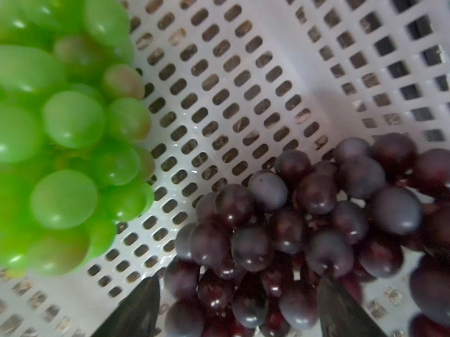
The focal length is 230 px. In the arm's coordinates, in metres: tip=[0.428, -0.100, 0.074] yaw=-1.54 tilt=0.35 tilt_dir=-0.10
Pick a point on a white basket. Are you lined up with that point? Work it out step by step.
White basket: at (233, 8)
Going straight down, the gripper lands at: (236, 269)
Gap right in the picture ≈ -0.001 m
Gap up in the picture ≈ 0.123 m
Picture right, in the arm's axes = (cos(yaw), sin(yaw)) = (cos(-1.54), sin(-1.54)) = (0.031, -1.000)
Picture up, in the arm's axes = (-sin(yaw), cos(yaw)) = (1.000, 0.031)
Move = gap right · picture right + gap up · picture up = -0.001 · (0.031, -1.000) + 0.123 · (1.000, 0.031) = (0.123, 0.005) m
Goal = tip + move = (0.428, -0.100) + (0.123, 0.005) = (0.551, -0.095) m
Length of the move = √(0.123² + 0.005²) = 0.123 m
Lined up (within 0.02 m)? 0.123 ≥ 0.02, so no
